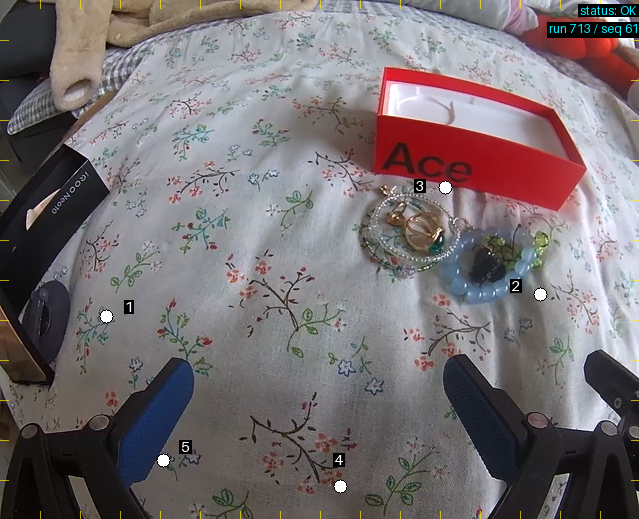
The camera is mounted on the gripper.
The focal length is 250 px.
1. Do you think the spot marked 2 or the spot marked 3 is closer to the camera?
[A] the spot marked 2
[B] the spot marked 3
[A] the spot marked 2
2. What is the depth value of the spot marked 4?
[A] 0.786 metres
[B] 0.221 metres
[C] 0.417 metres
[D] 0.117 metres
[D] 0.117 metres
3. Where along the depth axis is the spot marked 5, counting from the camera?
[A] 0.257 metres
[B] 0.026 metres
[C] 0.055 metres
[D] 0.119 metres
[D] 0.119 metres
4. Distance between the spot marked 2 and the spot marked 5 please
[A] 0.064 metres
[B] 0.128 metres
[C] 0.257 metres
[C] 0.257 metres
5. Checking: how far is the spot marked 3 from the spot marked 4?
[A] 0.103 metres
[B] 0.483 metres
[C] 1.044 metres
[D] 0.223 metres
[D] 0.223 metres
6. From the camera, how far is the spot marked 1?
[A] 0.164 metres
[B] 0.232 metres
[A] 0.164 metres
